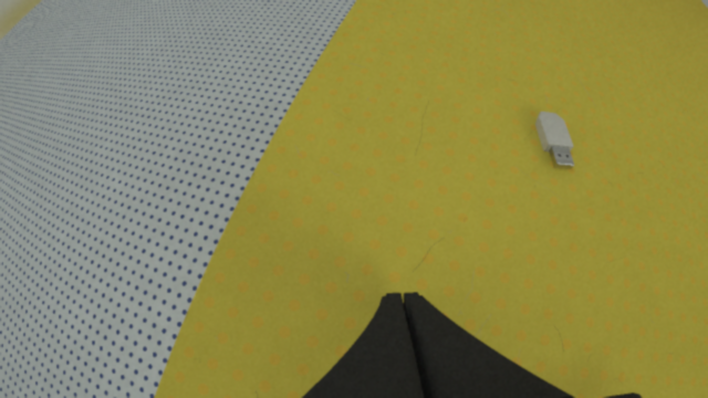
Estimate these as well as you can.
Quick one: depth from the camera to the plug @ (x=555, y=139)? 17.0 cm.
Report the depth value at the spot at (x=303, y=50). 145.5 cm.
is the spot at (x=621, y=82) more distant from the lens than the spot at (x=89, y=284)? No.
